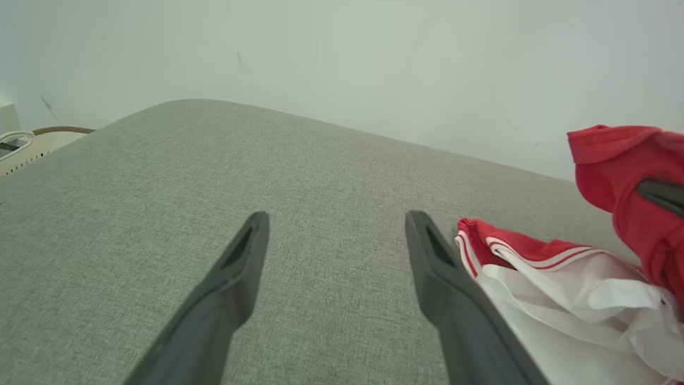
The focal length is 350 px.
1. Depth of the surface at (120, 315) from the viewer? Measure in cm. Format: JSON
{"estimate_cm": 18.8}
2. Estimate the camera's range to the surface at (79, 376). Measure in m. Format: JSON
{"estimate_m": 0.162}
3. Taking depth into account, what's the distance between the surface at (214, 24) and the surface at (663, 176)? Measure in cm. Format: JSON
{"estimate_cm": 64.2}
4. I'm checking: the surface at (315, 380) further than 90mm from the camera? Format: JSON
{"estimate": true}
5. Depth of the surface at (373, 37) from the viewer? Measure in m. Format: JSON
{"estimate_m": 0.572}
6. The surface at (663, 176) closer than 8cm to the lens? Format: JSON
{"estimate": false}
